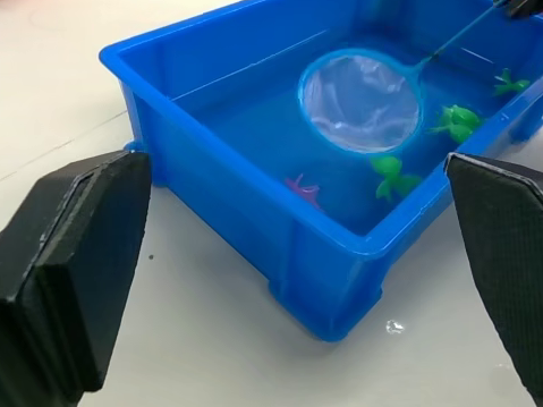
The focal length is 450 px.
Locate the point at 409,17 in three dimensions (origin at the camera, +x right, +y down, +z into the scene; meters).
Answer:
(0.118, -0.159, 0.372)

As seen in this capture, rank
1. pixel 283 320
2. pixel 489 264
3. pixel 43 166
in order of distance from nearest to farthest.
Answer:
pixel 489 264, pixel 283 320, pixel 43 166

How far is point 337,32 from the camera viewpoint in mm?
379

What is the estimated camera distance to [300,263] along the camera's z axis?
19.6cm

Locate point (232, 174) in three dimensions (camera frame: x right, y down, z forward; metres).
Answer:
(-0.016, -0.012, 0.184)

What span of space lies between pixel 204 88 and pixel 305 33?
10.4cm

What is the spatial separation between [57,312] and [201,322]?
161mm

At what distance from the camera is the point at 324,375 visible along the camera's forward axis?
20.0 centimetres

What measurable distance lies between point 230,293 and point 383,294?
7.9 cm

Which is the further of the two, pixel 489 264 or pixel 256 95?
pixel 256 95

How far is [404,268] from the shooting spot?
239 mm

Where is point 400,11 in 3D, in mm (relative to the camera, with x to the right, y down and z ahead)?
(111, -166, 376)

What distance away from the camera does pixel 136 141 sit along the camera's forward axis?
264 mm

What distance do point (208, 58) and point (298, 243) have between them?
0.149m

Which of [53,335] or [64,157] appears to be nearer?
[53,335]

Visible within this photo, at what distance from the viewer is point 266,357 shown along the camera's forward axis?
0.205 meters

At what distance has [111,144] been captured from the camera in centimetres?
29.5

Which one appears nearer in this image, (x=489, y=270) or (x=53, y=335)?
(x=53, y=335)

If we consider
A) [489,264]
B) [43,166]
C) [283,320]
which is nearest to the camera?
[489,264]

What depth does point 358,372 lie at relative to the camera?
20.1 cm

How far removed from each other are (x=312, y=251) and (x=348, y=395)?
0.219ft

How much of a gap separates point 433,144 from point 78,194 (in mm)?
267

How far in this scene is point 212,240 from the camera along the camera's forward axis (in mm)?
250
